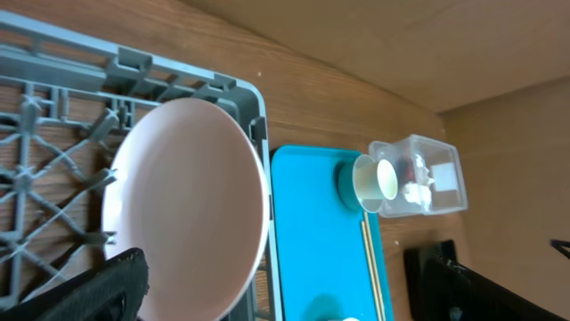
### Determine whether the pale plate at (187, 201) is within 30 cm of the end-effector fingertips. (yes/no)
yes

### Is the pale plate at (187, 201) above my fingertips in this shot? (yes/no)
yes

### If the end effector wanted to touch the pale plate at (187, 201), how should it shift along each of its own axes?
left by 8.3 cm / down by 6.6 cm / forward by 13.5 cm

